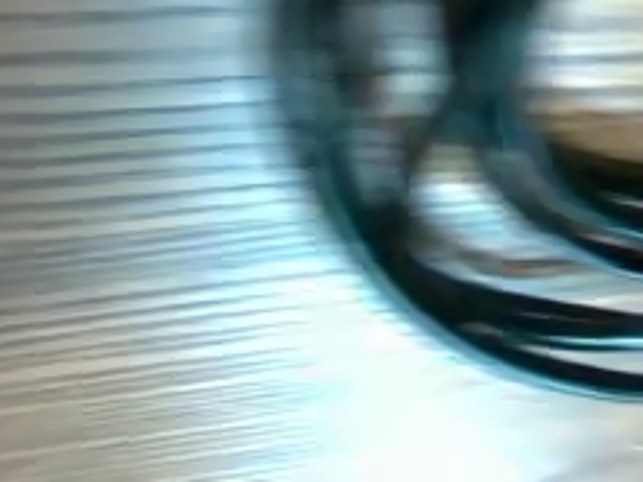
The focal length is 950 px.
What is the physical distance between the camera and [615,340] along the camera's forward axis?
0.508ft

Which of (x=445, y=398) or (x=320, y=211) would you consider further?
(x=445, y=398)

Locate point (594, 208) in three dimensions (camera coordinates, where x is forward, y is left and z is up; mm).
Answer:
(140, -41, 5)

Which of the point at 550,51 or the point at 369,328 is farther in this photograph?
the point at 369,328

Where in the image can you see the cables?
[562, 287]

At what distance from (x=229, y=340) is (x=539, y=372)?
0.05 metres

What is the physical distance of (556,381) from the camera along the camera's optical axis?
0.16 meters

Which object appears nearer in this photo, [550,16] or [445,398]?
[550,16]

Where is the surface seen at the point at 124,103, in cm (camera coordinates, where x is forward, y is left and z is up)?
(12.7, 2.4, 1.8)

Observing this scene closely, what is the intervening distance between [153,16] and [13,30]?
0.052ft

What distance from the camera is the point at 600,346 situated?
0.515 feet

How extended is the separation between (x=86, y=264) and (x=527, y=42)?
7.3 cm

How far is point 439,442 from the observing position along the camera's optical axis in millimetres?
199

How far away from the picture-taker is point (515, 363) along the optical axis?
0.519 feet

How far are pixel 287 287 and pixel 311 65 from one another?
0.04 meters

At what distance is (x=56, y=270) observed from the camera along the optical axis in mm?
149

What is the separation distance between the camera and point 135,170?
0.14 meters

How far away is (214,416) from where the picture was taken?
0.18 metres
